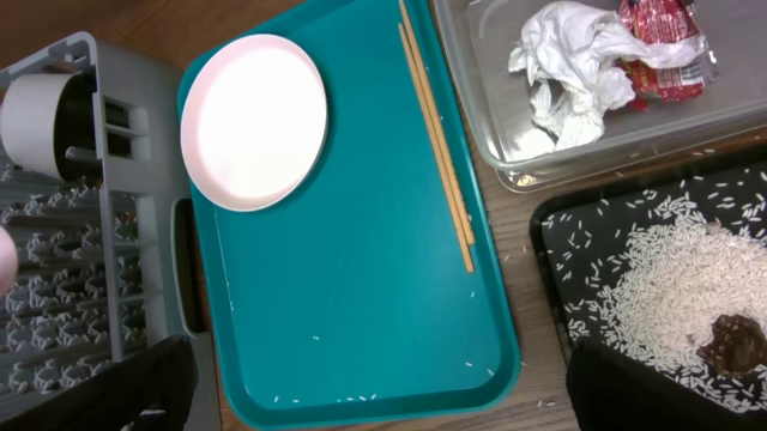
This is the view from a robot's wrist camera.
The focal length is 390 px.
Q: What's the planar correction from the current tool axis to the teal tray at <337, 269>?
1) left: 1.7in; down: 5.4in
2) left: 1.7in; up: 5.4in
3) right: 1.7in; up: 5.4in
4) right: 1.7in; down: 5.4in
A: 1)
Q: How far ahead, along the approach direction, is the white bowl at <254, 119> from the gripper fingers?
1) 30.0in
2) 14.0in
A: 2)
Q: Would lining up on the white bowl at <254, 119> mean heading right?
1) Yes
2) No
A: 2)
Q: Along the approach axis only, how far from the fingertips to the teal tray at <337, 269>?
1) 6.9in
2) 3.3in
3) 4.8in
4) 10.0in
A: 4)
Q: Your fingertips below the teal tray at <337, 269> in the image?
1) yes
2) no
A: 1)
